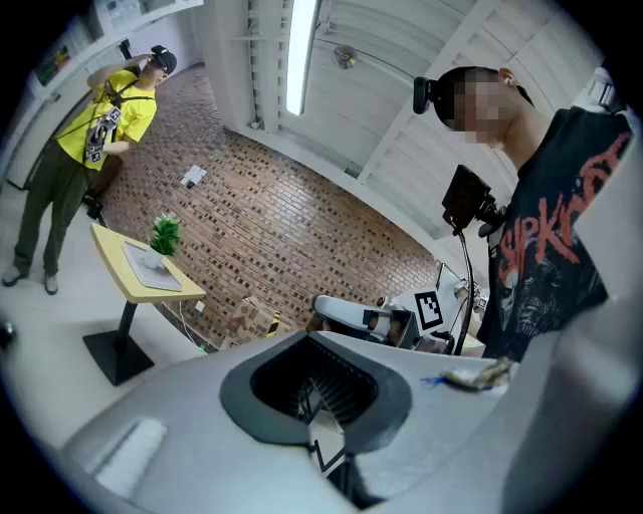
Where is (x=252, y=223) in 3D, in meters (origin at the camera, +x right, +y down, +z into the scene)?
(-0.747, -0.333, 1.494)

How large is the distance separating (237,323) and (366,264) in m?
1.374

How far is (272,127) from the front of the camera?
5.721 feet

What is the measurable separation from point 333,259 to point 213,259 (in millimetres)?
1239

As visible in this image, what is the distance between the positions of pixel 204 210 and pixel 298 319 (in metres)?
1.565

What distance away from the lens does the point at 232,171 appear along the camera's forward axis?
1553 mm

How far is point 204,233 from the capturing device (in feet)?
4.441

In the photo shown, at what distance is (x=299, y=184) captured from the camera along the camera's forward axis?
1705 millimetres

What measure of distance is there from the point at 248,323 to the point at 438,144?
2.389 m

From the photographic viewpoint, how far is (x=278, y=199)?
161.0cm

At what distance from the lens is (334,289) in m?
1.546

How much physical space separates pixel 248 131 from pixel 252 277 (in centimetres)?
211.1

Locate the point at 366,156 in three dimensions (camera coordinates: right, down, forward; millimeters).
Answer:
(531, -1241, 1670)

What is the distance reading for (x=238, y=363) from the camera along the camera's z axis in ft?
0.167

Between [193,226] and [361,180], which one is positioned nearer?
[193,226]

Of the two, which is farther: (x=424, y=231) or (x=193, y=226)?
(x=424, y=231)

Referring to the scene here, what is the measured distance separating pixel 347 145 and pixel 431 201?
51.96 inches

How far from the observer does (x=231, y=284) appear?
4.376 feet

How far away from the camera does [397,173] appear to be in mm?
1661

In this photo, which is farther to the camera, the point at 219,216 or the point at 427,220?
the point at 427,220

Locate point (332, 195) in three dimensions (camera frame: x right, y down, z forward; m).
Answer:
(0.101, -0.726, 1.768)
